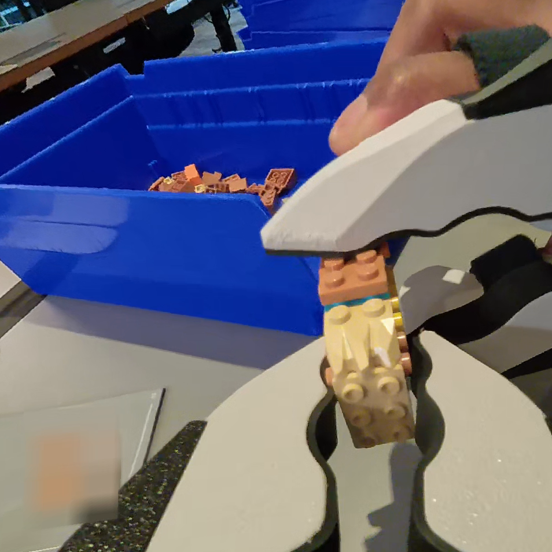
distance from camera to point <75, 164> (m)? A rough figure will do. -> roughly 0.47m
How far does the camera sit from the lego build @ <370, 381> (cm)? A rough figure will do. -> roughly 10cm
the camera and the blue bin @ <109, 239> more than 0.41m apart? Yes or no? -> no
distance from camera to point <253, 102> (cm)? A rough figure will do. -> roughly 45cm
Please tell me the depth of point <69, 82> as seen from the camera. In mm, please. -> roughly 2161mm
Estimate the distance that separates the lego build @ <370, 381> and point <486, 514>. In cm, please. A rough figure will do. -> roughly 4cm
